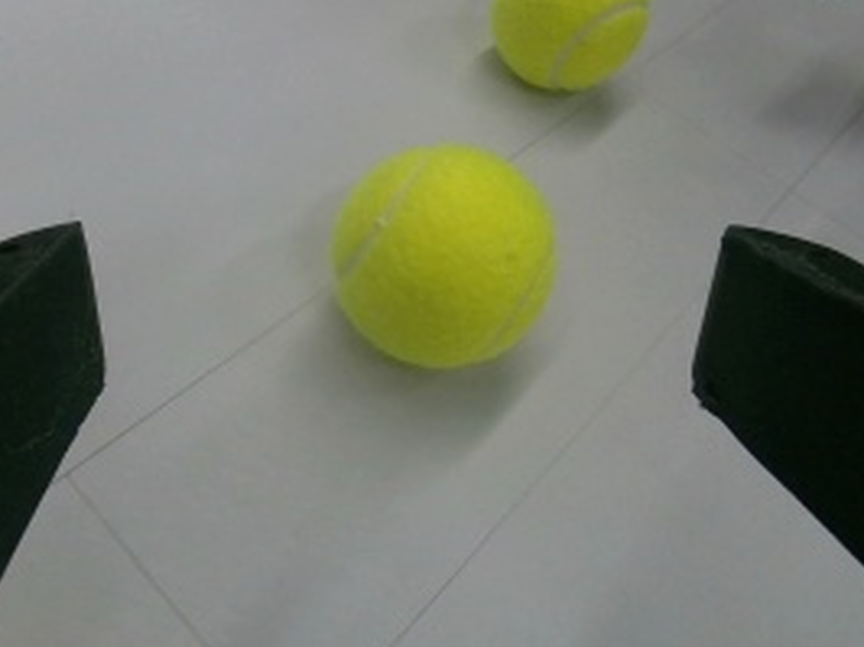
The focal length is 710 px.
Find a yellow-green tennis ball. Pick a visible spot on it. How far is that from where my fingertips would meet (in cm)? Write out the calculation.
Where the fingertips would meet: at (384, 291), depth ~ 10.8 cm
Yellow-green tennis ball: at (570, 4), depth ~ 27.8 cm
Forward = object depth - fingertip depth = 27.8 - 10.8 = 17.0 cm
Right of the fingertips ~ 8.1 cm
Down from the fingertips ~ -12.1 cm
Distance = sqrt(forward**2 + right**2 + down**2) = sqrt(17.0**2 + 8.1**2 + (-12.1)**2) = 22.4 cm
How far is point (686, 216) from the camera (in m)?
0.295
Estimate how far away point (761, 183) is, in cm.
31.6
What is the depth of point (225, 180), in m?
0.259
